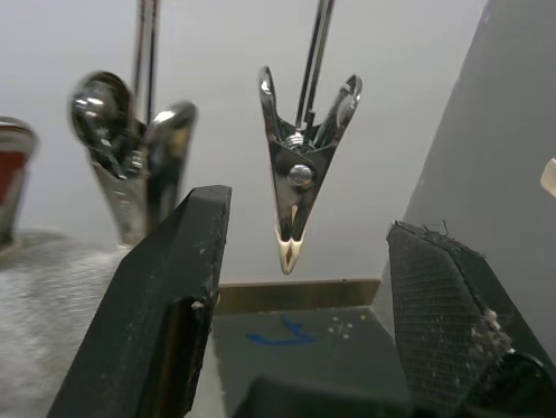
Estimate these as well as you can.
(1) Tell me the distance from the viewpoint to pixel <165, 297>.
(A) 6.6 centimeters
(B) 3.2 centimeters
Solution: A
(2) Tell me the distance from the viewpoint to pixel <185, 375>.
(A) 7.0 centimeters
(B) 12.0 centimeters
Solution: A
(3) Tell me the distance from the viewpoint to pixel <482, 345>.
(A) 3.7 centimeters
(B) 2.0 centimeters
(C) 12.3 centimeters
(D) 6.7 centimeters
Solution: D
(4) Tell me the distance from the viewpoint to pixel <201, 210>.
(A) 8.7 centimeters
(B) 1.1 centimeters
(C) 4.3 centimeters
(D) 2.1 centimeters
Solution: A
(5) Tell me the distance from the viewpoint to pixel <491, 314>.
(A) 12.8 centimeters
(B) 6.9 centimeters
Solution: B
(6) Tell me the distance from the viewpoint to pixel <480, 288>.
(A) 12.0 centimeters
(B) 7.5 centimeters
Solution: B
